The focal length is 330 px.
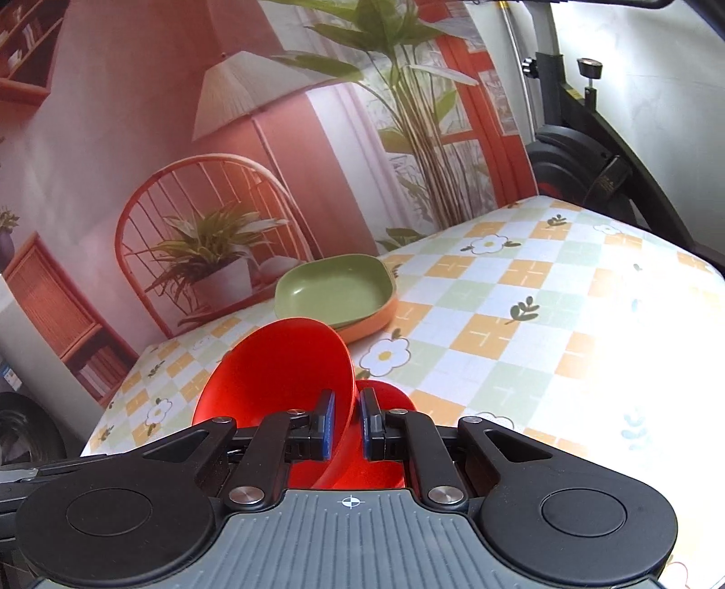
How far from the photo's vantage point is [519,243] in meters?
0.421

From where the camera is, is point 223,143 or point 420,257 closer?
point 420,257

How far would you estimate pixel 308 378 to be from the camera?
0.634ft

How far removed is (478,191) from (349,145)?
287 mm

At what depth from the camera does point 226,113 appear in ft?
1.697

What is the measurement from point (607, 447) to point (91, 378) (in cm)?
104.8

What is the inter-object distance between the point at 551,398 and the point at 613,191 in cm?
54.2

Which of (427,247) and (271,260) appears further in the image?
(271,260)

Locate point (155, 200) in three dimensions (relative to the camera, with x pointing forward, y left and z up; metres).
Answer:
(0.574, 0.382, 0.231)

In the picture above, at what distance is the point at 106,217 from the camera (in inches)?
21.97

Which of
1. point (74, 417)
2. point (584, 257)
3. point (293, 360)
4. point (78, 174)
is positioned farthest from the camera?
point (74, 417)

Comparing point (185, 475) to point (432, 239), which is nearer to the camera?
point (185, 475)

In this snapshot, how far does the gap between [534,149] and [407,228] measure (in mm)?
414

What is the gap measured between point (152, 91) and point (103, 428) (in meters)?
0.649

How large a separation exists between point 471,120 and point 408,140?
144 millimetres

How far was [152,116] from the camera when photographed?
483mm

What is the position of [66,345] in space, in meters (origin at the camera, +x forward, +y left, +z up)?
(0.667, 0.742, -0.077)

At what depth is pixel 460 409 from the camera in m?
0.265

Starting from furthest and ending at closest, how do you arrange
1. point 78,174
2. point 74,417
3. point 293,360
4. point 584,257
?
point 74,417, point 78,174, point 584,257, point 293,360

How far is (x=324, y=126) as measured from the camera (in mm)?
567

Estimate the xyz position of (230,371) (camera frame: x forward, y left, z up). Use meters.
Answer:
(0.200, 0.072, -0.034)

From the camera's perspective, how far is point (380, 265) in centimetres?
45.0

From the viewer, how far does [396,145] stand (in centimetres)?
60.3
